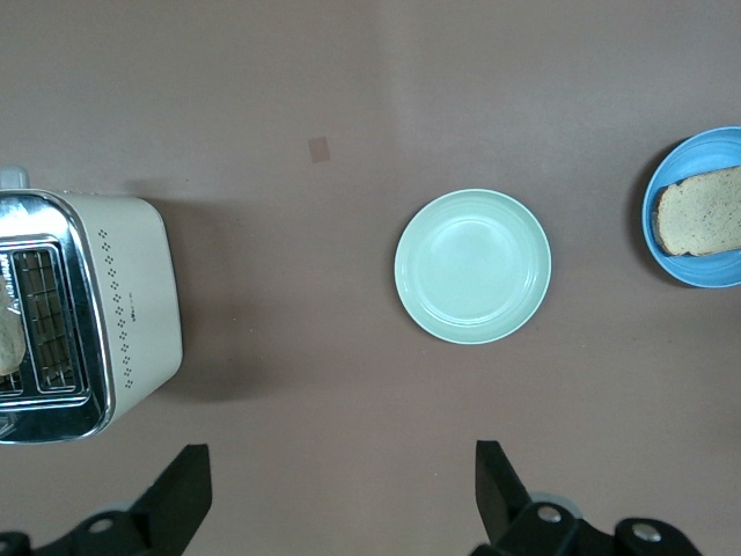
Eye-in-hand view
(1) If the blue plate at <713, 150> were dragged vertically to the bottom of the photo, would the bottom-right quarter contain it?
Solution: yes
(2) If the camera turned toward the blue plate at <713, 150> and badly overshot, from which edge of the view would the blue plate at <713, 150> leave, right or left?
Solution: left
